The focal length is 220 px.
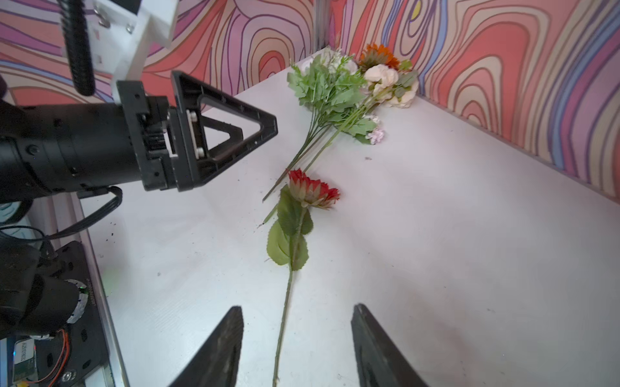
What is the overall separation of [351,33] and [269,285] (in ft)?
2.143

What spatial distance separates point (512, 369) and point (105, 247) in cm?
58.9

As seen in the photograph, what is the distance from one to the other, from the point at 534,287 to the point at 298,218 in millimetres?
336

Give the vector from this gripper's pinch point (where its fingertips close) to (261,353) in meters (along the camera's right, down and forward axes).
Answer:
(-0.044, 0.140, 0.179)

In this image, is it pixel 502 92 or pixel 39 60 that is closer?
pixel 39 60

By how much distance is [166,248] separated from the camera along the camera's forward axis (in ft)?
1.158

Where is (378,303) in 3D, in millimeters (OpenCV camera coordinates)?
(111, 142, 295)

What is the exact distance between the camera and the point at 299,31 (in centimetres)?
63.7

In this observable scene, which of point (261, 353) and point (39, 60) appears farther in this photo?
point (39, 60)

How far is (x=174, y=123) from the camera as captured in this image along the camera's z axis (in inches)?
5.06

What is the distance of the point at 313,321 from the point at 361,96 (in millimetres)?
382

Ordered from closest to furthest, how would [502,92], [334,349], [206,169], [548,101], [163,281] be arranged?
[206,169]
[334,349]
[163,281]
[548,101]
[502,92]

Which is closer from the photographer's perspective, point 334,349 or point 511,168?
point 334,349

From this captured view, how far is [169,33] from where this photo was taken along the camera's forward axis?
0.167 metres

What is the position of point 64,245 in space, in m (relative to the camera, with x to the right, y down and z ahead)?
(-0.379, 0.081, 0.353)

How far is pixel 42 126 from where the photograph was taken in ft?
0.434

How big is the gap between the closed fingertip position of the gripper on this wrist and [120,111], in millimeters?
172

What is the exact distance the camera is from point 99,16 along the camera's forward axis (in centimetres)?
14.7

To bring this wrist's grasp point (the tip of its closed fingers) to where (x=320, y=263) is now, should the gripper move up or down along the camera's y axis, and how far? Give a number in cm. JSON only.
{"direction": "down", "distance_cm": 5.0}

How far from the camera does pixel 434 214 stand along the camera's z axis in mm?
357

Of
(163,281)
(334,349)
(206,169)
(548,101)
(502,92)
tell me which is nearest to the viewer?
(206,169)

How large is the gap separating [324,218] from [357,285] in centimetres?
10.9

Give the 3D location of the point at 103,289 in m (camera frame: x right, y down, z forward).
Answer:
(-0.292, 0.137, 0.327)

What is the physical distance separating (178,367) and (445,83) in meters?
0.692

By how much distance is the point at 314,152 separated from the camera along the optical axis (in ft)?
1.450

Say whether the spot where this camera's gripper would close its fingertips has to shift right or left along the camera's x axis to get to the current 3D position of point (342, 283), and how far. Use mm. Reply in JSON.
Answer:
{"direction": "right", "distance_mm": 66}

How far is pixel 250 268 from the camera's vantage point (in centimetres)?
32.9
